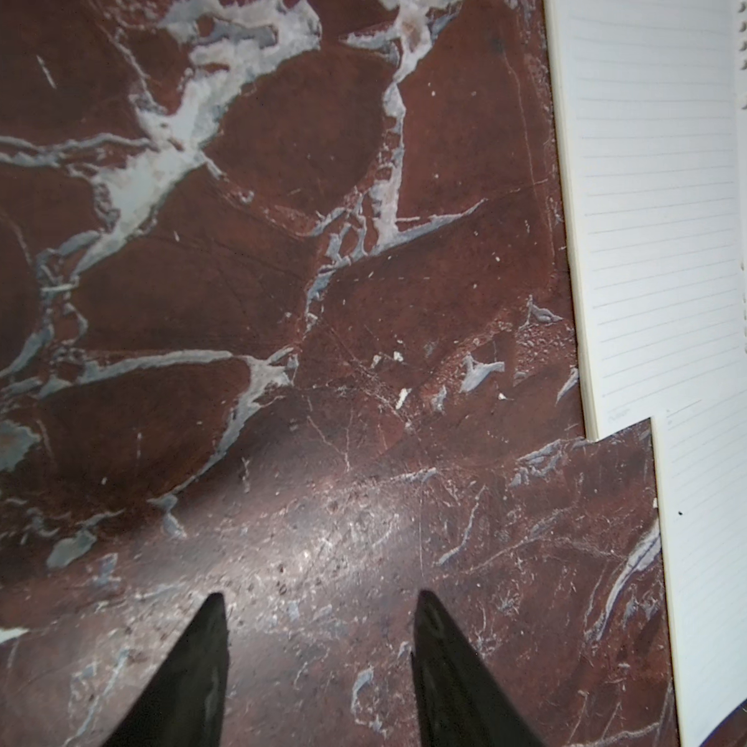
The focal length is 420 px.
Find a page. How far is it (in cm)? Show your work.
Location: (721, 444)
Edges: (720, 395), (737, 706)
Span in the image = sqrt((737 - 720)^2 + (706 - 395)^2) = 311 px
Real span ≈ 19.6 cm
Distance from the camera = focal length * real span / span in the image = 420 * 19.6 / 311 = 26.5 cm
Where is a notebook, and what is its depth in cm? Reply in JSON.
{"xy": [737, 136], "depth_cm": 24.3}
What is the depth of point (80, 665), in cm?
12.2
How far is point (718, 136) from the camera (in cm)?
23.6
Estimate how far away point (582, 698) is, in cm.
21.3
